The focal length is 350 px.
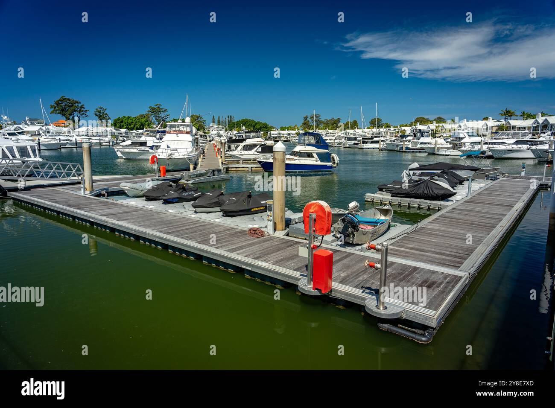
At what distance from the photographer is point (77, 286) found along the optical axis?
10367 millimetres

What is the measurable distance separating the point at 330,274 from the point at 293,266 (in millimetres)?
1732

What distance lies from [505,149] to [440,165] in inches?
1734

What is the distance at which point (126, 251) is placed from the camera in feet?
44.8

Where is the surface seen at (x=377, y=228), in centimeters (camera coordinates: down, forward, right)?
(83, 1215, 344)

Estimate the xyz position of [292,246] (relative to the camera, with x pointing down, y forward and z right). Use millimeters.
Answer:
(1380, 11445, 478)

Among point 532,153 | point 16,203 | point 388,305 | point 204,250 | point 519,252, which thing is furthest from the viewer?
point 532,153

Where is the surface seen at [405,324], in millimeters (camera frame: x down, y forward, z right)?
(2625, 7668, 2783)

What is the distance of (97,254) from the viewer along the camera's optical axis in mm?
13320

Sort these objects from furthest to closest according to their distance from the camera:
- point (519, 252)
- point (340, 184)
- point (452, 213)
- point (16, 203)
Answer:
point (340, 184) → point (16, 203) → point (452, 213) → point (519, 252)

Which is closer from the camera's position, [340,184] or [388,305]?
[388,305]

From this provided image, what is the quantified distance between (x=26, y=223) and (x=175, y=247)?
9822 millimetres

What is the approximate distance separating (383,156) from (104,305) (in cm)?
7023

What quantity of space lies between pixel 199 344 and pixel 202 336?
32 cm

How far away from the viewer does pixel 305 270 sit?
31.1ft

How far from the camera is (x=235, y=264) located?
10391mm

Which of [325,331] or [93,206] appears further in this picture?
[93,206]

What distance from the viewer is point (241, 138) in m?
65.3

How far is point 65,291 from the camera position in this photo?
10.0 m

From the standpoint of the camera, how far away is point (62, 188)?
2328 cm

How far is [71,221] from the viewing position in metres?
17.8

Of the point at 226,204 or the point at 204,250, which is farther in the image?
the point at 226,204

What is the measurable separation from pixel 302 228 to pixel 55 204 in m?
14.1
